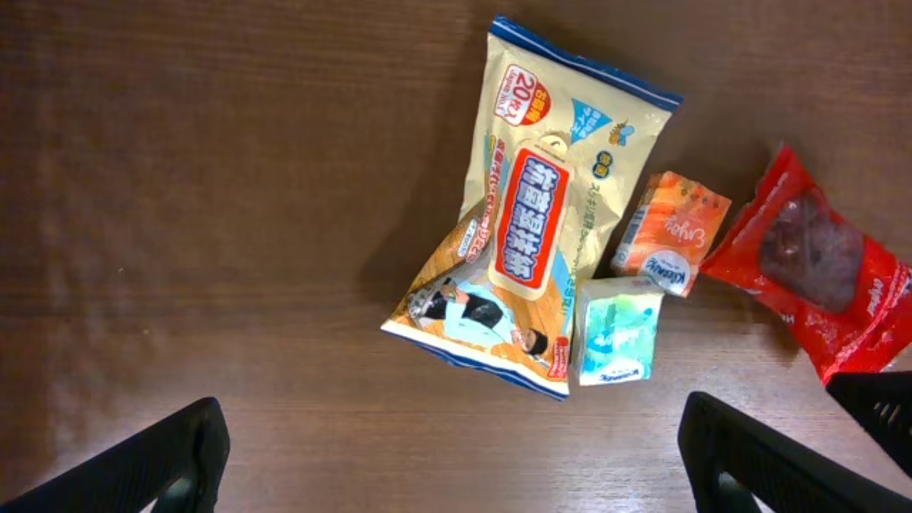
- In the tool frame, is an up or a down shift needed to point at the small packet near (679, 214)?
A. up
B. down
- B
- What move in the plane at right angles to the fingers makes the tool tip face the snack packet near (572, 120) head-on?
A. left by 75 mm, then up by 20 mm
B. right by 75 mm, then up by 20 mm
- B
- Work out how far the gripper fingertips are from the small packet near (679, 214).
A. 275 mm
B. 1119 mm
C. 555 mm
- A
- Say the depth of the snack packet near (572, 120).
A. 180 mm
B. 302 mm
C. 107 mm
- B
